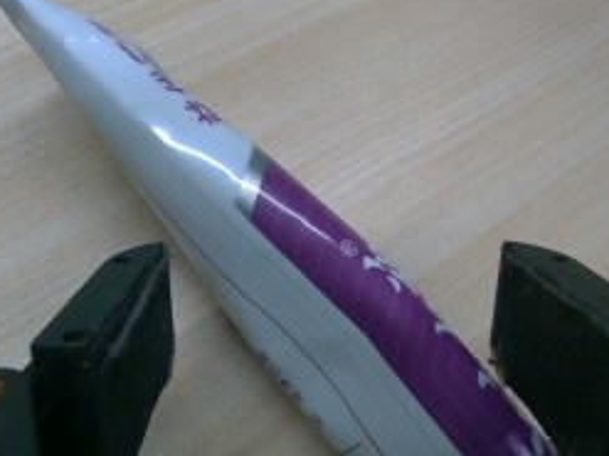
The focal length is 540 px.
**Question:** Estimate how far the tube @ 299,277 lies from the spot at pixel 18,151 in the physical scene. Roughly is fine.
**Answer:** around 86 mm

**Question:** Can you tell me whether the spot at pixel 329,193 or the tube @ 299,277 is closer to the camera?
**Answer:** the tube @ 299,277

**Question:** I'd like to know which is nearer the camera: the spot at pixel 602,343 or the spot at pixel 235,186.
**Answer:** the spot at pixel 602,343

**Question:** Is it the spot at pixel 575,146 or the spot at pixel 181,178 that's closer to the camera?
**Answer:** the spot at pixel 181,178

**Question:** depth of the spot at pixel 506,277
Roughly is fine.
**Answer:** around 93 mm

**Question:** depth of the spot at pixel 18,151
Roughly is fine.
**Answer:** around 134 mm

